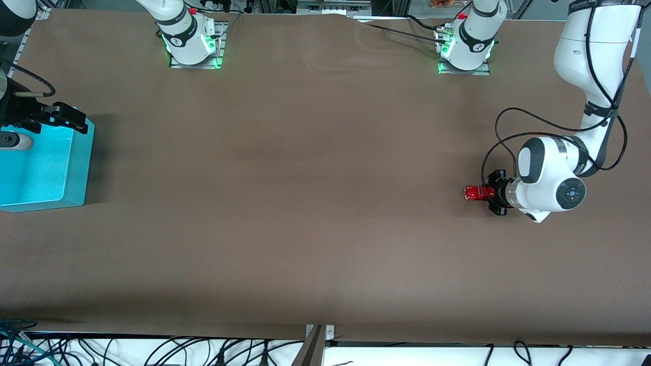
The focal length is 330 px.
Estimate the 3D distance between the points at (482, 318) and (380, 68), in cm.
90.7
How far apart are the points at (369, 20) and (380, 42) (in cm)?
11.6
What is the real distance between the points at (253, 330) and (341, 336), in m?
0.256
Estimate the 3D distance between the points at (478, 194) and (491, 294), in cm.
30.5
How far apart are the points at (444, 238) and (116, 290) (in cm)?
101.7
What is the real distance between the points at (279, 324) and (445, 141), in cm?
80.0
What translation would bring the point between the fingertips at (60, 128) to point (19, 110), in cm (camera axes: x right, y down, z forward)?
3.8, -0.7, -13.5
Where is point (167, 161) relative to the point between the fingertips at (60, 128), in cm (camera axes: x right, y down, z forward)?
0.9, 4.0, 44.3
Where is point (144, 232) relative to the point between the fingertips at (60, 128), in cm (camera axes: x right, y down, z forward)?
-2.5, 27.0, 36.6
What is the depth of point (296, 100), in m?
1.207
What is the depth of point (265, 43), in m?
1.280
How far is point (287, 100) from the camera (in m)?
1.207
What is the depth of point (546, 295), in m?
0.997
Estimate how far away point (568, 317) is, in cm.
97.6
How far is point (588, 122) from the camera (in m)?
0.761
